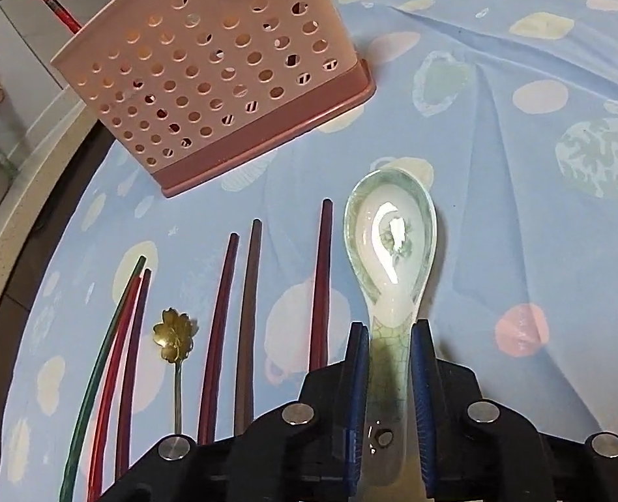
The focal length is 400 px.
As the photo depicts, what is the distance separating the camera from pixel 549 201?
0.451ft

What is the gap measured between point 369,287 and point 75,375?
0.741 feet

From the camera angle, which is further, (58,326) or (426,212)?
(58,326)

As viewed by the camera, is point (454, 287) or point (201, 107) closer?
point (454, 287)

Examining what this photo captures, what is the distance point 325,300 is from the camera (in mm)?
169

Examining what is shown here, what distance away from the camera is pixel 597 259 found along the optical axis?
0.114 m

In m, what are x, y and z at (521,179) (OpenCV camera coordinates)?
(0.088, -0.030, 0.150)

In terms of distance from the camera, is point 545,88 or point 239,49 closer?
point 545,88

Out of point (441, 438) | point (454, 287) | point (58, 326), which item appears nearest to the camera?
point (441, 438)

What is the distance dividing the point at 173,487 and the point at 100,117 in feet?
0.897

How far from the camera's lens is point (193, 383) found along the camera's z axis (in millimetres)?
183

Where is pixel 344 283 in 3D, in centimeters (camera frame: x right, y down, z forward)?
(1.5, 1.4, 16.9)

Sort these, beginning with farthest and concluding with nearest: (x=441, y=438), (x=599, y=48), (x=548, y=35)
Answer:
(x=548, y=35), (x=599, y=48), (x=441, y=438)

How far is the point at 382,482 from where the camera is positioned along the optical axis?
0.114m

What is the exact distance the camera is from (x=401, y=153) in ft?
0.651

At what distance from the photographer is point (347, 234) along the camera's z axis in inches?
6.76

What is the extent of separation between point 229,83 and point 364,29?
6.05 inches

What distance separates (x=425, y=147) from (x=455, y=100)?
39 millimetres

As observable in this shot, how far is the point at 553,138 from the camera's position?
0.499ft

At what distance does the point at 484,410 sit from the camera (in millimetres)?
68

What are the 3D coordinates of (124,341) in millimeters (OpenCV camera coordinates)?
(-119, 57, 233)

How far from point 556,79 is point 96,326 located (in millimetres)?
334

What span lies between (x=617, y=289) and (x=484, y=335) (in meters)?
0.050
